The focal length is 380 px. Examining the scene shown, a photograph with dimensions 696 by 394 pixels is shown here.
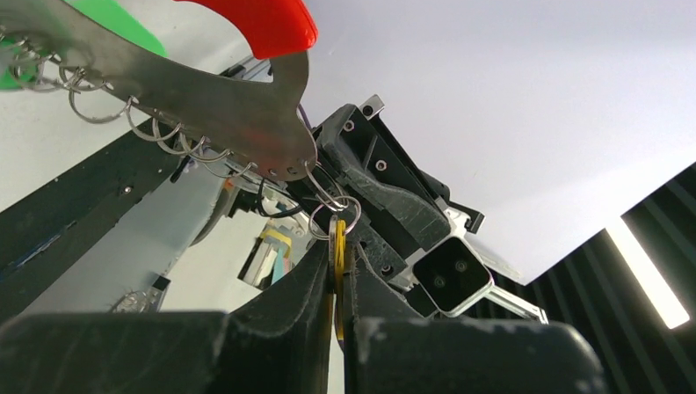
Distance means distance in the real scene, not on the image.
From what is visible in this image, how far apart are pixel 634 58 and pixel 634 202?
36.9 centimetres

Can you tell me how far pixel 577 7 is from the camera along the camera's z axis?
26.65 inches

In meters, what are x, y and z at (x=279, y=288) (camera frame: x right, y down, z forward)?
(-0.017, 0.022, 0.093)

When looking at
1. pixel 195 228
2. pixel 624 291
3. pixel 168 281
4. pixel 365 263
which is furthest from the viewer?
pixel 624 291

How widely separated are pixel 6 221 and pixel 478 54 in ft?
2.465

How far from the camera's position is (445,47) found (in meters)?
0.743

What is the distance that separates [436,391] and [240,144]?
124 mm

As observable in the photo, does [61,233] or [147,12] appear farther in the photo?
[61,233]

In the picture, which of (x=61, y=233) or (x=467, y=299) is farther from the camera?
(x=61, y=233)

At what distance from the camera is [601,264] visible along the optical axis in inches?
93.85

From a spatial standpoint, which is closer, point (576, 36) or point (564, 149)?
point (576, 36)

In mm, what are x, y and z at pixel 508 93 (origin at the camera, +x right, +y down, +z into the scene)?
(336, -216, 791)

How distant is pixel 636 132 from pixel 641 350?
185.2cm

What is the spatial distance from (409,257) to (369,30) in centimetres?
60.8

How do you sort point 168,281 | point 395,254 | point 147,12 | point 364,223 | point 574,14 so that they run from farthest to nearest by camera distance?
point 168,281 → point 574,14 → point 147,12 → point 395,254 → point 364,223

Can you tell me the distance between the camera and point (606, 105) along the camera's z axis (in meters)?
0.783

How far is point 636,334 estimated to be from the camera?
207.9 centimetres

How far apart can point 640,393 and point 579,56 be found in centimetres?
208.7

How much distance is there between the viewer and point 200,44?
40.5cm

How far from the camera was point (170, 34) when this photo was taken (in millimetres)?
332

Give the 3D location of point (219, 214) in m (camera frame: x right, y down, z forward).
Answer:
(-0.417, 0.056, 1.238)

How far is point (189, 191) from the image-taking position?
0.686 metres

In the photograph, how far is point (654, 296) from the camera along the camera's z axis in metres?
2.053
